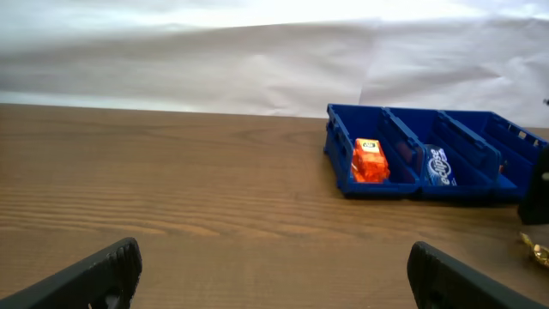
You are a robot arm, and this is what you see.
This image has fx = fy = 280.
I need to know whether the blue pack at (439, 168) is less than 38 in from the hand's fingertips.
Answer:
yep
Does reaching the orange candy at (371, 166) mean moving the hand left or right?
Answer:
right
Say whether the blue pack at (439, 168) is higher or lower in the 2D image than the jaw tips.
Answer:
higher
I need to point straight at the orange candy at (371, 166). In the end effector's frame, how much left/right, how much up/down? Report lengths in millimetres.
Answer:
127 mm to the right; 116 mm down
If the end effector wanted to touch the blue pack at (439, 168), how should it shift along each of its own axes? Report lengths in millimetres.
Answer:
230 mm to the right; 123 mm down; 295 mm forward
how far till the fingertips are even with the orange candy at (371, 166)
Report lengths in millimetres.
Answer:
284 mm
